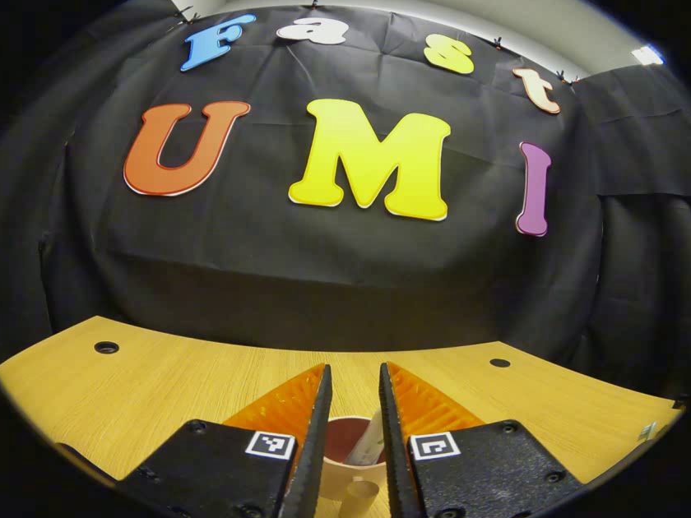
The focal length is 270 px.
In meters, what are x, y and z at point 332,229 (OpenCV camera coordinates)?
(-0.023, -0.059, 0.467)

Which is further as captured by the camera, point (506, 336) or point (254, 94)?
point (506, 336)

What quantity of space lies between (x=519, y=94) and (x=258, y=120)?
2.599 feet

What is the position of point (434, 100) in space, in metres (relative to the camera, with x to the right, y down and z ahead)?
(0.209, -0.438, 0.503)

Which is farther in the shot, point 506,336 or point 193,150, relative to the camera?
point 506,336

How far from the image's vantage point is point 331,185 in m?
0.463

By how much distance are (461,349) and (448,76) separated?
32.72 inches

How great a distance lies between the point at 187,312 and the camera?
0.412m

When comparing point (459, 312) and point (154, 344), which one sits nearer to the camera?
point (154, 344)

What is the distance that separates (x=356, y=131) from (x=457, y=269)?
0.390m

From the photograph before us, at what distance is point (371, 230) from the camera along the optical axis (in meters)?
0.483

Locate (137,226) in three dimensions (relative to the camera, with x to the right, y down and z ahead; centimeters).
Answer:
(-39.3, -6.9, 37.7)

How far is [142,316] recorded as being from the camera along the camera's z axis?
38.7cm

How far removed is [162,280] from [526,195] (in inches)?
33.50

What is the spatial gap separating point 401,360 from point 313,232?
1.107 feet

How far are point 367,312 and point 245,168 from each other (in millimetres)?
385

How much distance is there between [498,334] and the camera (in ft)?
1.961

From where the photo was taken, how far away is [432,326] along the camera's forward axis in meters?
0.545

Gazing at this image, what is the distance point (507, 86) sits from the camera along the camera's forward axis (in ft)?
1.768

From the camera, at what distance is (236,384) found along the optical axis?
1.014 ft

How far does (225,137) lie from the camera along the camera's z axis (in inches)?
16.71
